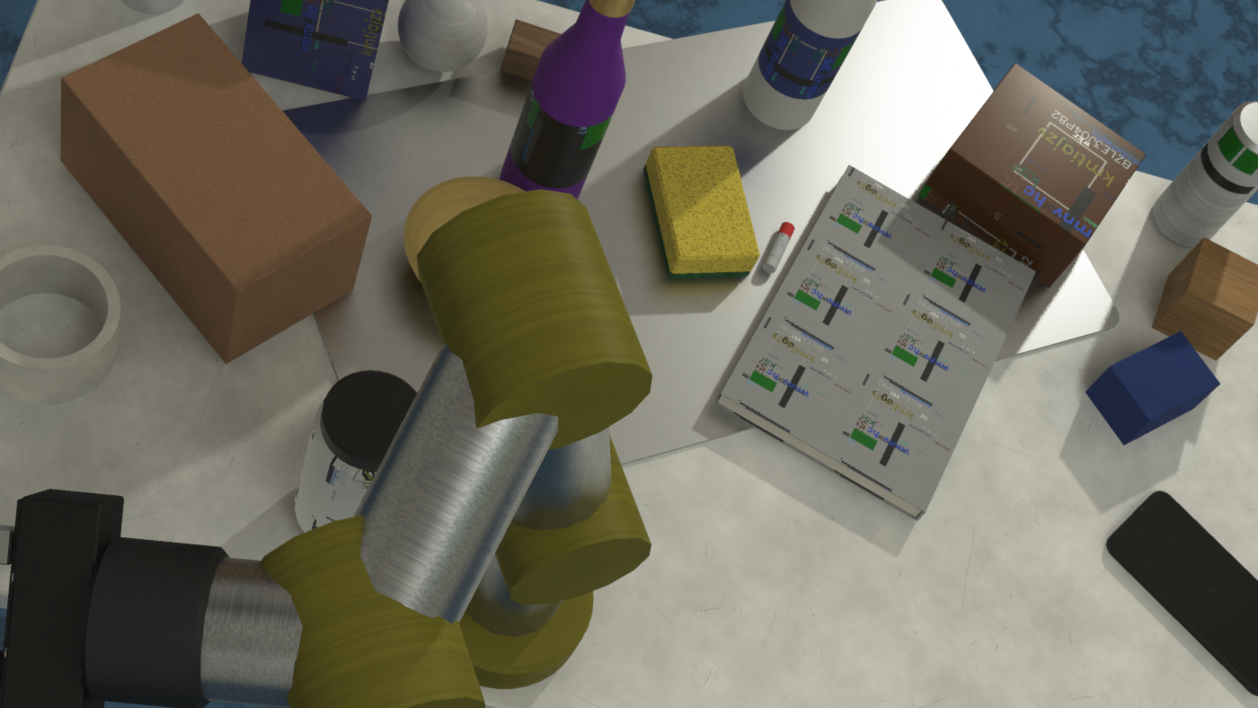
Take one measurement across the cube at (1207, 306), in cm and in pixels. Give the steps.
Physical size ~ 7.6 cm
Endpoints: (1189, 342), (1235, 253)
Apparent size = sqrt((1235 - 1189)**2 + (342 - 253)**2) = 100 px
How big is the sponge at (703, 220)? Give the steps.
Physical size ~ 10.3 cm
Endpoints: (686, 146), (716, 277)
Apparent size = sqrt((716 - 686)**2 + (277 - 146)**2) = 134 px
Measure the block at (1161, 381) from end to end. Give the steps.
Physical size ~ 8.6 cm
Endpoints: (1101, 413), (1202, 360)
Apparent size = sqrt((1202 - 1101)**2 + (413 - 360)**2) = 114 px
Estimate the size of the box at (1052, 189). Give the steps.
Physical size ~ 12.4 cm
Endpoints: (965, 127), (1100, 223)
Apparent size = sqrt((1100 - 965)**2 + (223 - 127)**2) = 166 px
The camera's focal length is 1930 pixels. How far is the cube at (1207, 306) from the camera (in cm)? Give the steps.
Distance from the camera = focal length * physical size / apparent size = 1930 * 7.6 / 100 = 146.7 cm
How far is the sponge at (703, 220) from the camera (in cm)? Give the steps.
Distance from the camera = focal length * physical size / apparent size = 1930 * 10.3 / 134 = 148.4 cm
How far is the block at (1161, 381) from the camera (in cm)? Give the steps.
Distance from the camera = focal length * physical size / apparent size = 1930 * 8.6 / 114 = 145.6 cm
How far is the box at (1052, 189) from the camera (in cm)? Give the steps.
Distance from the camera = focal length * physical size / apparent size = 1930 * 12.4 / 166 = 144.2 cm
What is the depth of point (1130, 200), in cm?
156.6
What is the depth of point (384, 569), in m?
0.860
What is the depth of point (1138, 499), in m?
1.423
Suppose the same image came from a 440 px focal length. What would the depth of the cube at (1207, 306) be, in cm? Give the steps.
Distance from the camera = focal length * physical size / apparent size = 440 * 7.6 / 100 = 33.4 cm
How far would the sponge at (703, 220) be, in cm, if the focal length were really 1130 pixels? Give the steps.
Distance from the camera = focal length * physical size / apparent size = 1130 * 10.3 / 134 = 86.9 cm
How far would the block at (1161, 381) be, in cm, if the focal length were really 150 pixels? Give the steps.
Distance from the camera = focal length * physical size / apparent size = 150 * 8.6 / 114 = 11.3 cm
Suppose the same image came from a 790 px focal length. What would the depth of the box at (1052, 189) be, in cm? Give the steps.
Distance from the camera = focal length * physical size / apparent size = 790 * 12.4 / 166 = 59.0 cm
